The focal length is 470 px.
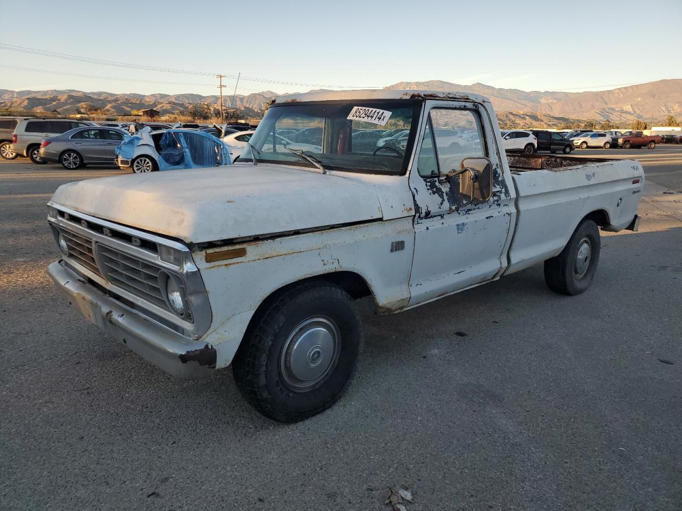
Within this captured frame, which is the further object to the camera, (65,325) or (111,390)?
(65,325)

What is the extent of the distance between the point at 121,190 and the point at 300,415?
1709mm

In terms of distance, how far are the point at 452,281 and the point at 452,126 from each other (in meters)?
1.19

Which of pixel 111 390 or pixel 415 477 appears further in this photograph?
pixel 111 390

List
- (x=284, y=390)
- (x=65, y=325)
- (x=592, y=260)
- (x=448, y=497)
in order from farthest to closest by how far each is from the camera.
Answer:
1. (x=592, y=260)
2. (x=65, y=325)
3. (x=284, y=390)
4. (x=448, y=497)

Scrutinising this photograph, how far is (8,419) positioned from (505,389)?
10.5ft

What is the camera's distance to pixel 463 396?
3262 mm

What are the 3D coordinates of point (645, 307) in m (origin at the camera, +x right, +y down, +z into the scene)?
(3.20, 0.55, 4.98)

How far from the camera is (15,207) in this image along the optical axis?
9.25 meters

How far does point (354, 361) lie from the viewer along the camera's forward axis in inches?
124

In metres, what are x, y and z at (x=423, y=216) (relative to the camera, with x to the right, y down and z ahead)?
(0.57, -0.27, 3.26)

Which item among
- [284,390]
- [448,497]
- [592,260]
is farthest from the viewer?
[592,260]

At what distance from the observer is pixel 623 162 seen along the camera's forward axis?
216 inches

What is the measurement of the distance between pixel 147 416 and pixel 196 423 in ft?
1.04

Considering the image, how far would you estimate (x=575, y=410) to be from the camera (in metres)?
3.13

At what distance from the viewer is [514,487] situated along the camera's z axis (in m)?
2.44

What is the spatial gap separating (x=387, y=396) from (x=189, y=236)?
1.79 metres

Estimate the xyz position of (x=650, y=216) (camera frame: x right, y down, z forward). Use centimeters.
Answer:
(661, -82, 1013)

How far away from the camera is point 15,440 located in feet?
8.70

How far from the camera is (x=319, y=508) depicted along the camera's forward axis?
2.27 m

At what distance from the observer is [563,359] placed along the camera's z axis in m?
3.84

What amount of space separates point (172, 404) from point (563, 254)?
404 centimetres

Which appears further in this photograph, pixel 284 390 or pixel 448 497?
pixel 284 390
